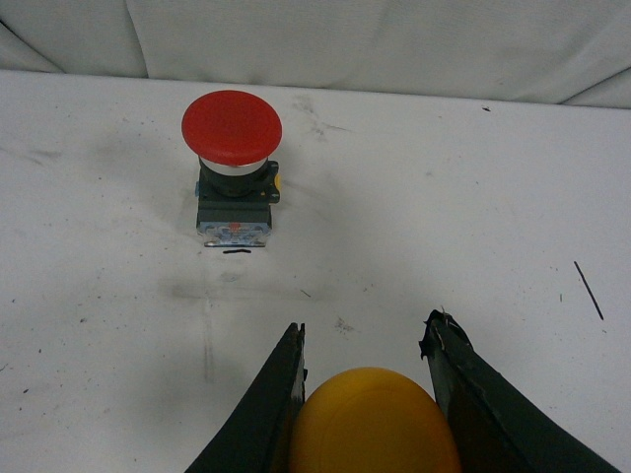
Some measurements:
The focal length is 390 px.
In camera coordinates, the yellow button near (369,421) has a depth of 7.7 centimetres.
In camera coordinates, the red button near (231,127) has a depth of 15.1 centimetres.
The distance from the yellow button near (369,421) to the red button near (231,127) is 11.7 centimetres.
The span of the red button near (231,127) from edge to edge is 3.7 centimetres.
